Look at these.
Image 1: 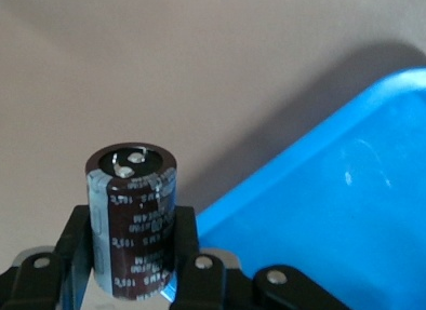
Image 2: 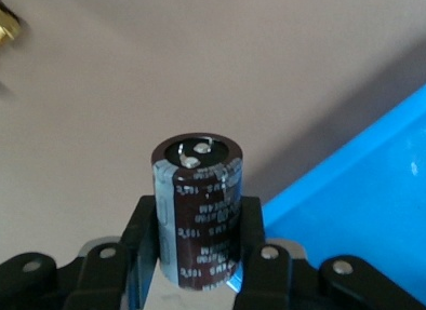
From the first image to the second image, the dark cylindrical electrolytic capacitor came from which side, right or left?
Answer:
left
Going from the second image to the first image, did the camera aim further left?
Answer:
no
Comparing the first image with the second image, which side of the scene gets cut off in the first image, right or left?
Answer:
left
